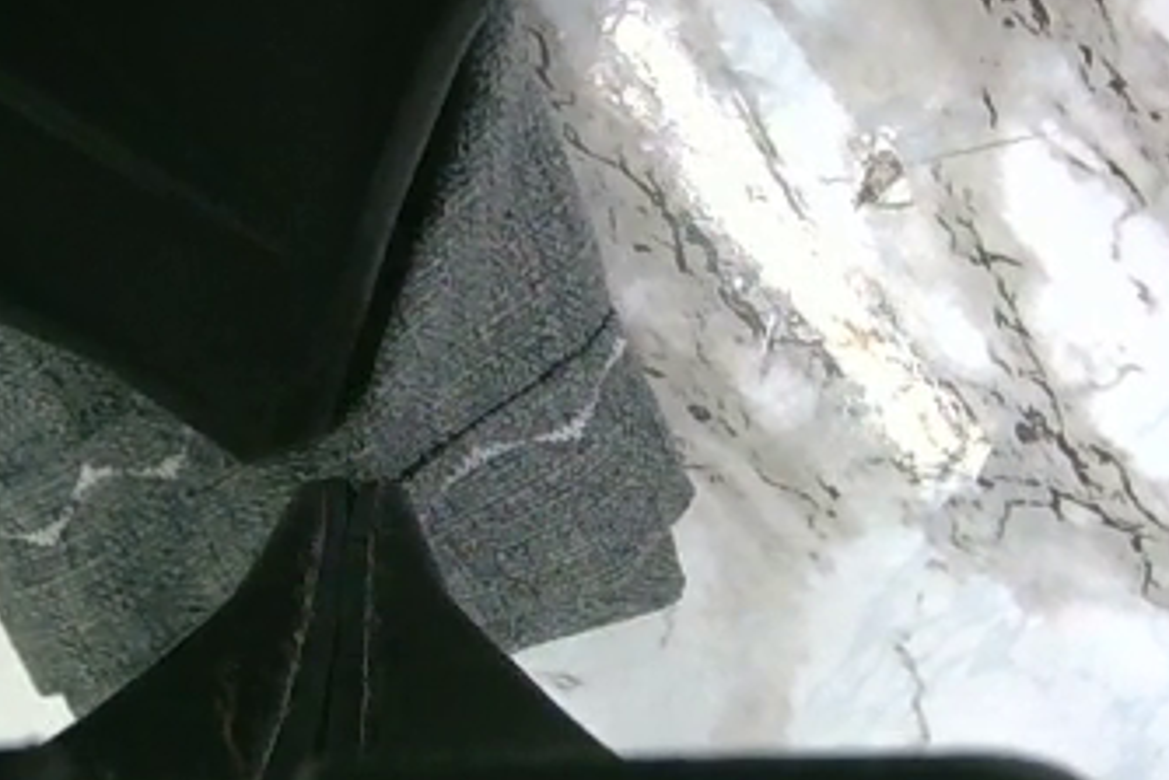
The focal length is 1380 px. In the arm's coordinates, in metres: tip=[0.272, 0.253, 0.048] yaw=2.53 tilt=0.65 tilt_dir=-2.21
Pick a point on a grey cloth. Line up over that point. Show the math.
Grey cloth: at (509, 407)
Spot straight below the gripper: (360, 426)
Offset right in the image ≈ 0.017 m
Offset up in the image ≈ 0.009 m
Image right, in the arm's axes = (cos(yaw), sin(yaw)) = (cos(2.53), sin(2.53)) = (-0.819, 0.574)
Image up, in the arm's axes = (-sin(yaw), cos(yaw)) = (-0.574, -0.819)
Move = offset right · image right + offset up · image up = 0.017 · (-0.819, 0.574) + 0.009 · (-0.574, -0.819) = (-0.019, 0.002) m
Target = tip + move = (0.272, 0.253) + (-0.019, 0.002) = (0.253, 0.255) m
Distance to move = √((-0.019)² + 0.002²) = 0.019 m
Lined up already (within 0.02 m)? 0.019 < 0.02, so yes
